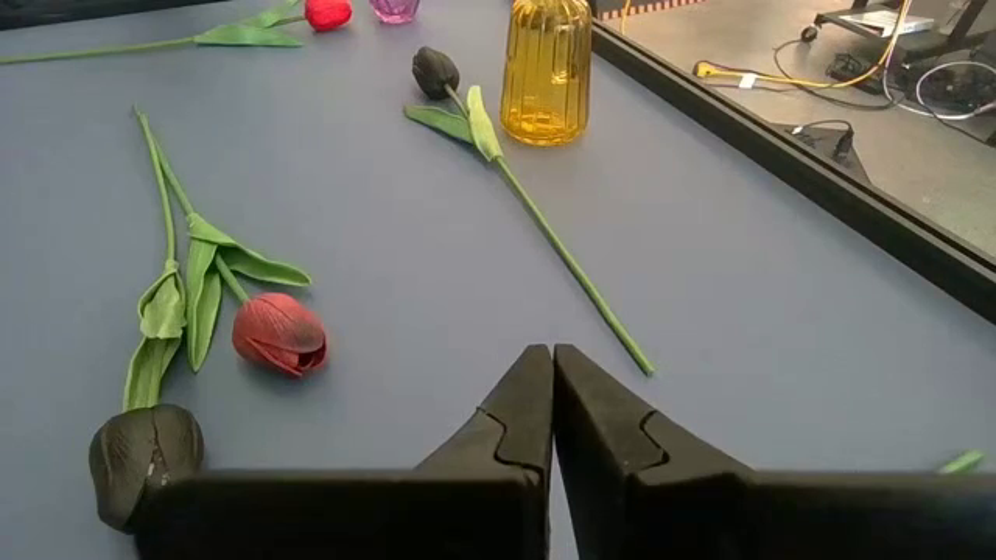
The stem at pixel <596, 297>, left of the hand or right of it? Answer in a sentence.
=> Relative to the gripper, the stem at pixel <596, 297> is on the right.
The red tulip at pixel <277, 333>, left of the hand or right of it? Answer in a sentence.
=> Relative to the gripper, the red tulip at pixel <277, 333> is on the left.
The black tulip at pixel <147, 445>, left of the hand or right of it? Answer in a sentence.
=> Relative to the gripper, the black tulip at pixel <147, 445> is on the left.
